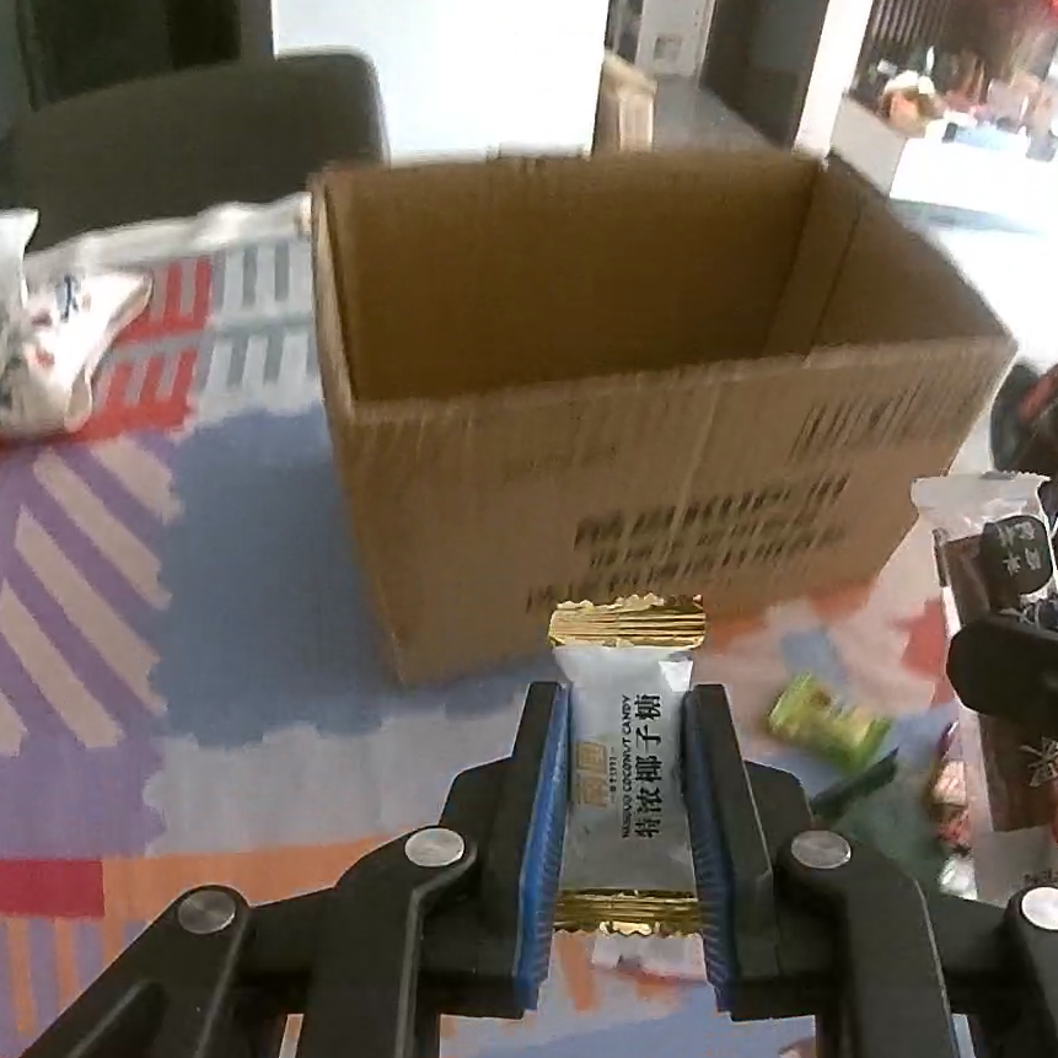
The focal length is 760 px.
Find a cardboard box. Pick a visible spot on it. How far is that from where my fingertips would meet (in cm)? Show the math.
Where the fingertips would meet: at (623, 713), depth ~ 13.1 cm
Cardboard box: at (583, 454), depth ~ 20.6 cm
Forward = object depth - fingertip depth = 20.6 - 13.1 = 7.5 cm
Right of the fingertips ~ -1.1 cm
Down from the fingertips ~ -5.2 cm
Distance = sqrt(forward**2 + right**2 + down**2) = sqrt(7.5**2 + (-1.1)**2 + (-5.2)**2) = 9.2 cm
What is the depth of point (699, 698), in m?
0.117
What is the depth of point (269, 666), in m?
0.282
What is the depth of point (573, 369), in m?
0.371
